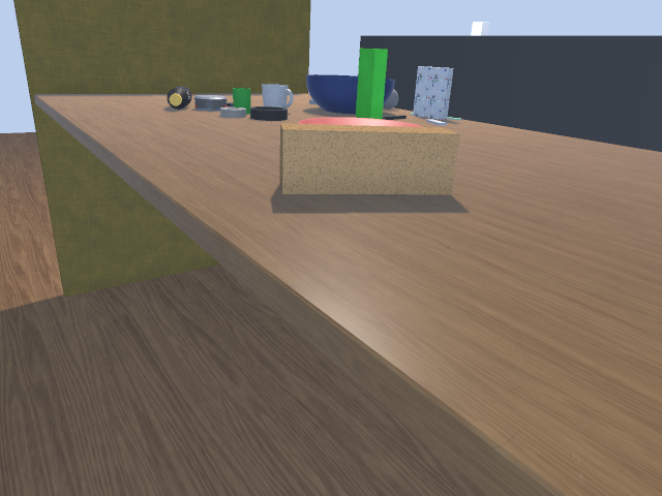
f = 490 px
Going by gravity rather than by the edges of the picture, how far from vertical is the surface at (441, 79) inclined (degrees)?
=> ~0 deg
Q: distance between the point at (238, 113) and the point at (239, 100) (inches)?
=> ~3 in
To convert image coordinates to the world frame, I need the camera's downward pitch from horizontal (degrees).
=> ~21 deg
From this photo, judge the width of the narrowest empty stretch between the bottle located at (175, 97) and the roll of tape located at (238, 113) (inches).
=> ~5 in
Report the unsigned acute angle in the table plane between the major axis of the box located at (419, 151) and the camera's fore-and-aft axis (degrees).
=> ~80 deg
